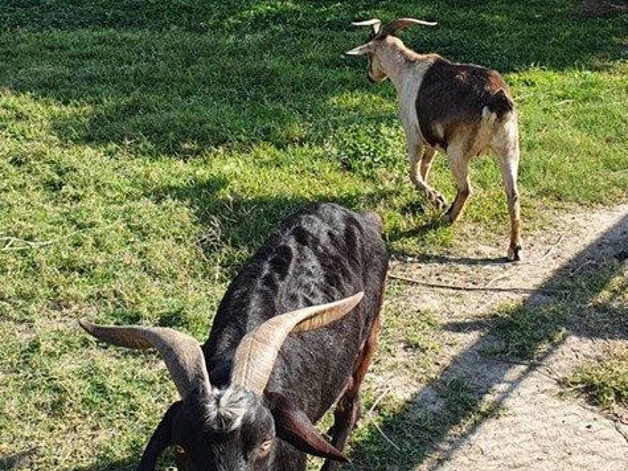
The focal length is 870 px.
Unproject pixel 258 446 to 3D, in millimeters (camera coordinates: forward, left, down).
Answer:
(2961, 189, 710)

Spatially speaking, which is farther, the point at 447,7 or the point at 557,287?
the point at 447,7

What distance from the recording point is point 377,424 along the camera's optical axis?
4670 mm

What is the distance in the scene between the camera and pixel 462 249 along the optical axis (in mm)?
6486

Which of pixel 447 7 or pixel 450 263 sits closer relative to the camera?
pixel 450 263

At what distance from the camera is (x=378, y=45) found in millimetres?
7320

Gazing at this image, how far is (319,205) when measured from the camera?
14.8 ft

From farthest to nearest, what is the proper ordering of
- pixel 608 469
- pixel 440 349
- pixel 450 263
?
1. pixel 450 263
2. pixel 440 349
3. pixel 608 469

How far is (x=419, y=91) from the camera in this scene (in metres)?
6.64

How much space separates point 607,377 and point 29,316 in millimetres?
3503

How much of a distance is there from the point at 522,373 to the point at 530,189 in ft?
8.35

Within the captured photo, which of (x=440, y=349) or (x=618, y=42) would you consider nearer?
(x=440, y=349)

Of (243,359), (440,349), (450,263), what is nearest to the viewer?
(243,359)

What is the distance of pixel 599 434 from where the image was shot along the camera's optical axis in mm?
4605

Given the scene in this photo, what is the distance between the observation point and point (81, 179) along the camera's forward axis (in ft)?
23.9

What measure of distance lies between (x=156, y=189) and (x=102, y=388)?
256cm

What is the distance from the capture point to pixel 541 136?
324 inches

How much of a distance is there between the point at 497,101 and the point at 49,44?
7280 millimetres

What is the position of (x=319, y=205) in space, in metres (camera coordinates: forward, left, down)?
(4.50, -0.02, -0.15)

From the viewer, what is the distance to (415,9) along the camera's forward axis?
12998mm

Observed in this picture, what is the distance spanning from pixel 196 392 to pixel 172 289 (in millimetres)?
2962

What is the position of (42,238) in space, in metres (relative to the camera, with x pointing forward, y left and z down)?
(6.40, 2.01, 0.02)

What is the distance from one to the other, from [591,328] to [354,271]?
203 cm
